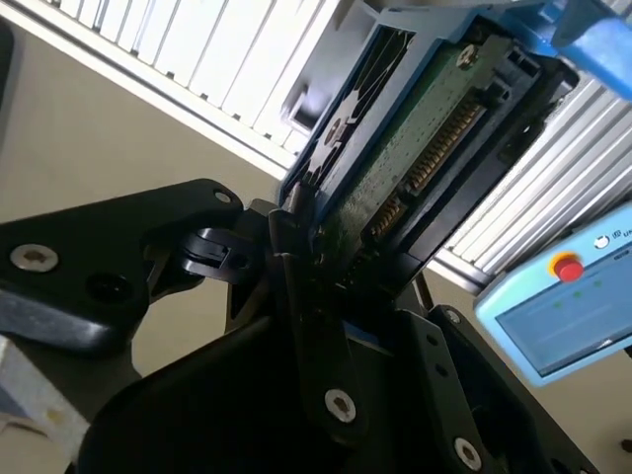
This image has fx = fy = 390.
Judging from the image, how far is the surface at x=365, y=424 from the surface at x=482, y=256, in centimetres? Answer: My estimate is 50 cm.
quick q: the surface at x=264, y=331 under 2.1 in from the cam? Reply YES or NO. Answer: NO.
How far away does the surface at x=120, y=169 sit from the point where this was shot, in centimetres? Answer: Around 139 cm.
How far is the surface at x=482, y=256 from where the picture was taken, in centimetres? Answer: I'd estimate 52 cm.
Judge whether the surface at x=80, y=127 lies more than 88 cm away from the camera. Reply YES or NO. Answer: YES.
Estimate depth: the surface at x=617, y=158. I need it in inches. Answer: The camera is 17 in from the surface at x=617, y=158.
